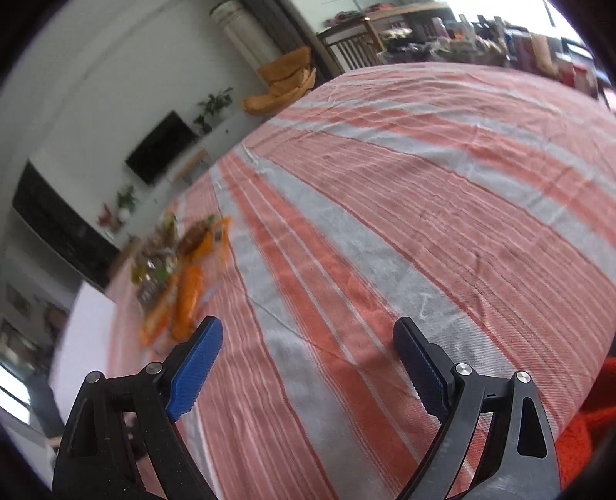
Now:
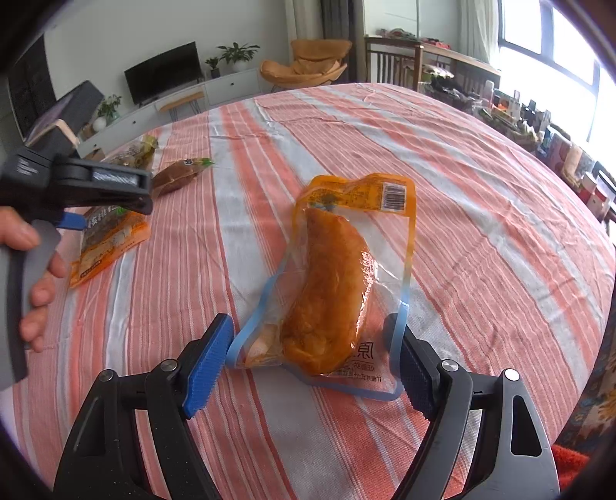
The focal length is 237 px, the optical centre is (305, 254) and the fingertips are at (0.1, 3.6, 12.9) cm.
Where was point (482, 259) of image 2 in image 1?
[450, 195]
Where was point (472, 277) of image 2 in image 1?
[442, 216]
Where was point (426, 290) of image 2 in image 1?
[396, 246]
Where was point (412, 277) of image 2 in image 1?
[382, 240]
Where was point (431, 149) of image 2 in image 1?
[390, 116]
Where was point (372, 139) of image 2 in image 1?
[338, 134]
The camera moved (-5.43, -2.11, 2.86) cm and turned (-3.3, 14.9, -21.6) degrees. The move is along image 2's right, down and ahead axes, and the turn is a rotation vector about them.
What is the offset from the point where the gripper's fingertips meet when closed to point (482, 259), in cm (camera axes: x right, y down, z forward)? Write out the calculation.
Match in image 1: (450, 195)
Lens distortion: too large to triangulate
Depth ~ 14.0 cm
Right of the camera ~ 13.1 cm
Down from the camera ~ 0.4 cm
From the fingertips = (right, down, depth) - fingertips = (13.1, 0.4, 14.0) - (0.1, 3.6, 12.9) = (13.0, -3.2, 1.1) cm
Between the fingers? no
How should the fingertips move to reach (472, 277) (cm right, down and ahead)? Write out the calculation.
Match in image 1: (442, 216)
Lens distortion: too large to triangulate
Depth ~ 13.2 cm
Right of the camera ~ 11.4 cm
Down from the camera ~ 1.6 cm
From the fingertips = (right, down, depth) - fingertips = (11.4, 1.6, 13.2) - (0.1, 3.6, 12.9) = (11.3, -2.0, 0.3) cm
Between the fingers? no
